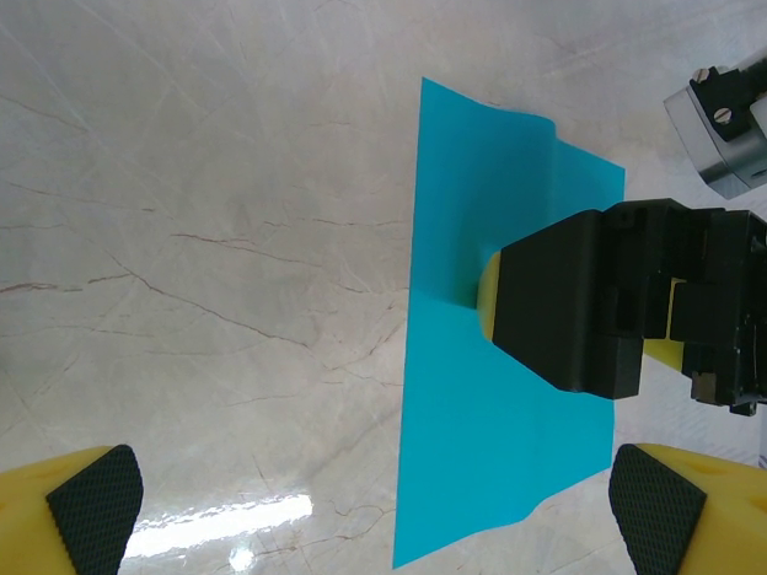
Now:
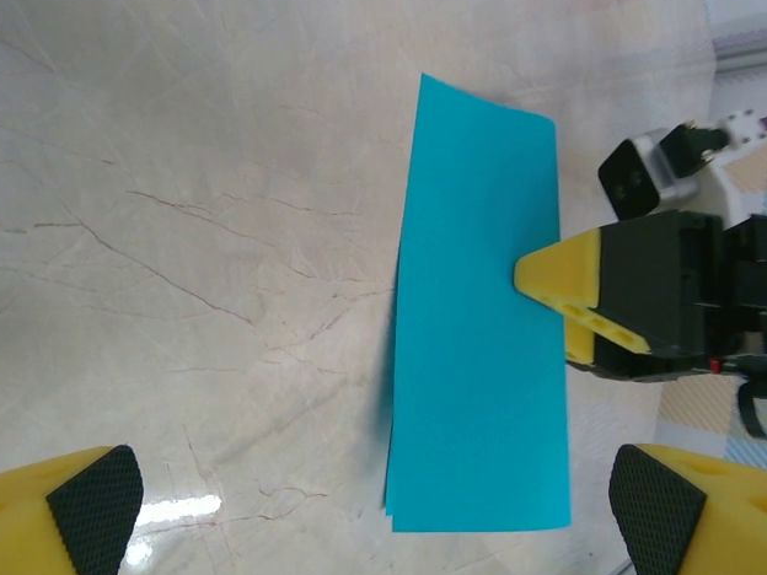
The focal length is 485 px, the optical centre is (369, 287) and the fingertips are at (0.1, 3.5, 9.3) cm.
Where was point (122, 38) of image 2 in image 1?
[147, 87]
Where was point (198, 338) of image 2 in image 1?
[256, 368]
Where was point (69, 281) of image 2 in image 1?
[127, 330]
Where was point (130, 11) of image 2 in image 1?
[152, 59]
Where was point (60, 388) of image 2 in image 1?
[132, 433]
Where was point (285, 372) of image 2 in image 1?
[348, 391]
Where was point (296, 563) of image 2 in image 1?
out of view
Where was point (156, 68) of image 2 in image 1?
[183, 109]
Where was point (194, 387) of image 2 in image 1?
[259, 417]
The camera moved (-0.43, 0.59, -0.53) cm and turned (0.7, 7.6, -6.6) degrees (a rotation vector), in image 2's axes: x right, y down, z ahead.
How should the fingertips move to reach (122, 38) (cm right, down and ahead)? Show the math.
Same point in image 1: (147, 87)
Lens distortion: small
Corrected for the turn = (147, 87) rotated by (-0.7, -7.6, 6.6) degrees = (92, 51)
Parallax in x = 92 - 122 = -30 px
Pixels from centre = 92 - 369 = -277 px
Depth = (focal length * move right - pixels from centre * move ahead) / parallax = (485 * (-0.43) - (-277) * (-0.53)) / (-30) = (-208.55 - 146.81) / (-30) = -355.36 / (-30) = 11.8 cm
Right of the camera: about -6.1 cm
Down from the camera: about -6.1 cm
Offset = (right, down, depth) - fingertips = (-6.1, -6.1, 11.8) - (0.1, 3.5, 9.3) = (-6.2, -9.6, 2.5) cm
Between the fingers? no
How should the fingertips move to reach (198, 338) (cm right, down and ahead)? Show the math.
Same point in image 1: (256, 368)
Lens distortion: small
Corrected for the turn = (256, 368) rotated by (-0.7, -7.6, 6.6) degrees = (176, 360)
Parallax in x = 176 - 198 = -22 px
Pixels from centre = 176 - 369 = -193 px
Depth = (focal length * move right - pixels from centre * move ahead) / parallax = (485 * (-0.43) - (-193) * (-0.53)) / (-22) = (-208.55 - 102.29) / (-22) = -310.84 / (-22) = 14.1 cm
Right of the camera = (x - centre x) * depth / focal length = (198 - 369) * 14.1 / 485 = -5.0 cm
Down from the camera = (y - centre y) * depth / focal length = (338 - 287) * 14.1 / 485 = 1.5 cm
Offset = (right, down, depth) - fingertips = (-5.0, 1.5, 14.1) - (0.1, 3.5, 9.3) = (-5.1, -2.0, 4.8) cm
Between the fingers? no
